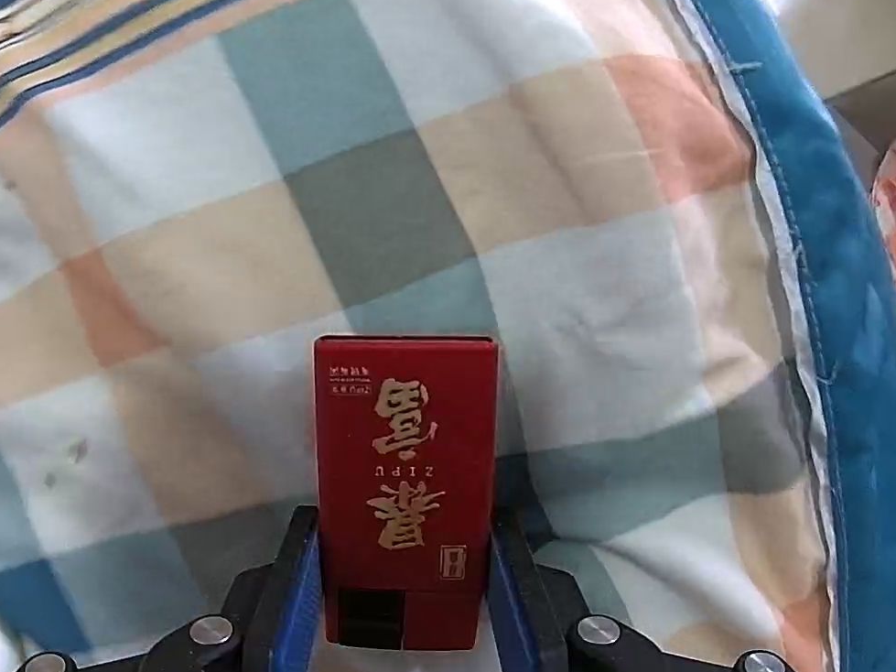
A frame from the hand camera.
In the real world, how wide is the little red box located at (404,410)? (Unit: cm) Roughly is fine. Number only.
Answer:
3
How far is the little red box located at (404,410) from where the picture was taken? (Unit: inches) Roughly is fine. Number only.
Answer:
4
